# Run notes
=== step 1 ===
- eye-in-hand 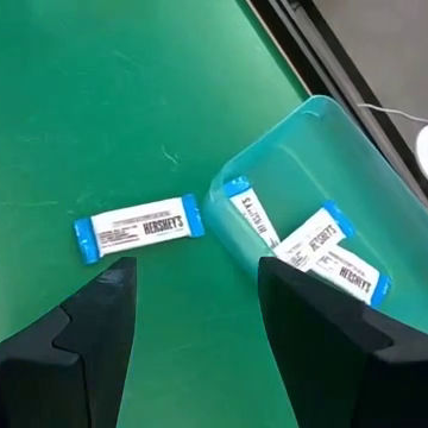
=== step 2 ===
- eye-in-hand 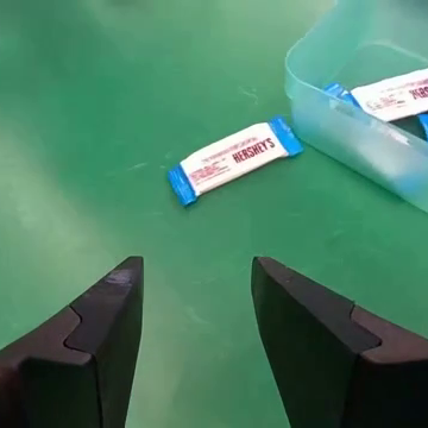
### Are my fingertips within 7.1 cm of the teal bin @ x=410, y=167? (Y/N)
N

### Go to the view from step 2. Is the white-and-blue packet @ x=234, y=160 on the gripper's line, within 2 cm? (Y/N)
N

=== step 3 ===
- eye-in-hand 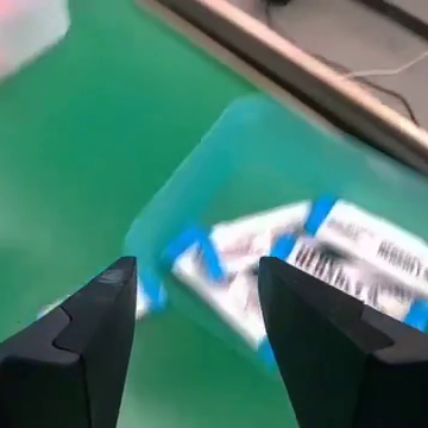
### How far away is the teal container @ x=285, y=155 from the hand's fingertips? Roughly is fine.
17 cm

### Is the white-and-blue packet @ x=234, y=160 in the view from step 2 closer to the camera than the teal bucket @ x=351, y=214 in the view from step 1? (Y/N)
Y

